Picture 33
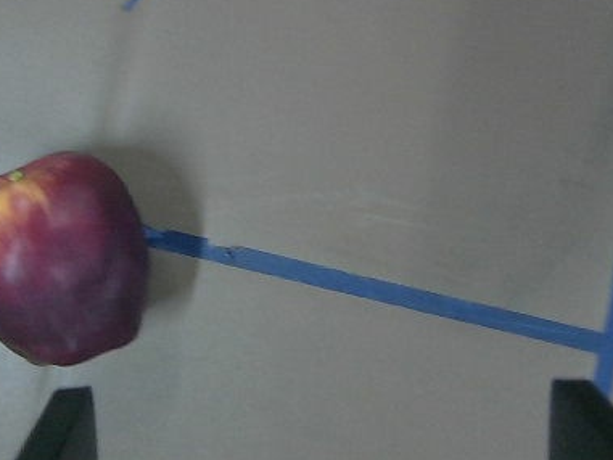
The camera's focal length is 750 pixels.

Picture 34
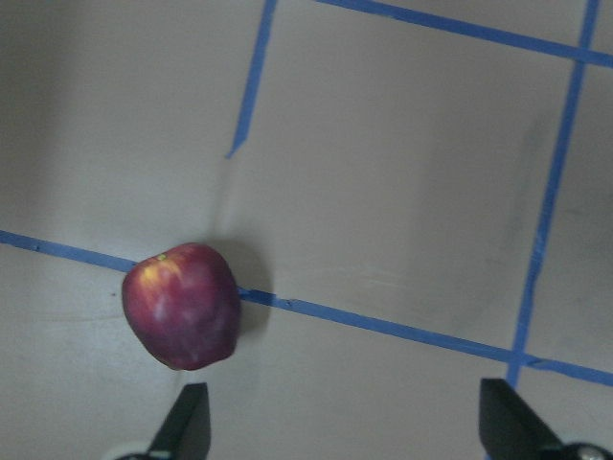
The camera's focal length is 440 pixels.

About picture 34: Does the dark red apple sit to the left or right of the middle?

Left

